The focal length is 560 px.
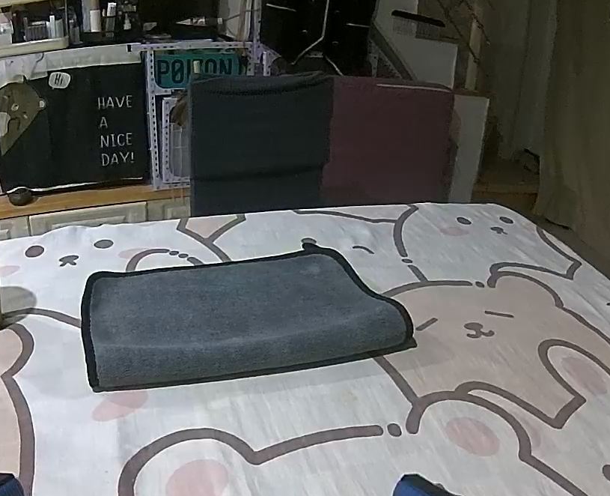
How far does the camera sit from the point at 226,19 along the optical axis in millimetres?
2330

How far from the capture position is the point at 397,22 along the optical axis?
2.26m

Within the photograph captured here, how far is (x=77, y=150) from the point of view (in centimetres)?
210.8

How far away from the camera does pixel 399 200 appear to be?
2.41 meters

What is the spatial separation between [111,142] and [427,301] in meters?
1.84

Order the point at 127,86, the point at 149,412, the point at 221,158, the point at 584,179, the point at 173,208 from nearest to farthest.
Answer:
1. the point at 149,412
2. the point at 221,158
3. the point at 127,86
4. the point at 173,208
5. the point at 584,179

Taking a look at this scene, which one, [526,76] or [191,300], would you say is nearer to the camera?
[191,300]

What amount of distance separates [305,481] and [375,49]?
2183 mm

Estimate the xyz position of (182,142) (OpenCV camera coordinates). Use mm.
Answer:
(-476, -429, 2186)

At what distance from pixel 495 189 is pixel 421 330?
100.29 inches

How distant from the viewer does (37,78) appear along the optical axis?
193.0cm

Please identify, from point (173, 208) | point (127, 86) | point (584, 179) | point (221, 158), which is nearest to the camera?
point (221, 158)

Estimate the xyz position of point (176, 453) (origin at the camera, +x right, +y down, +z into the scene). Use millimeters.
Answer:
(-93, 150, 383)

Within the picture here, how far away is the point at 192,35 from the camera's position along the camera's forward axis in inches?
90.14

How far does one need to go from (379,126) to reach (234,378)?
1.87 metres

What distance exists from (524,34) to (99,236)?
307.4cm

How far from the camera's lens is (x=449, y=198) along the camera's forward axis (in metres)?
2.78

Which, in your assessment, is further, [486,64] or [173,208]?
[486,64]

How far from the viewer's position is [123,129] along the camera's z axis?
213.9 cm

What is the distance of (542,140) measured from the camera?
3.15 metres

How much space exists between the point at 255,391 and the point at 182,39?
2058mm

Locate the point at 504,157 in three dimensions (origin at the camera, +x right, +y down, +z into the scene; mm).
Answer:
(1256, -596, 3354)
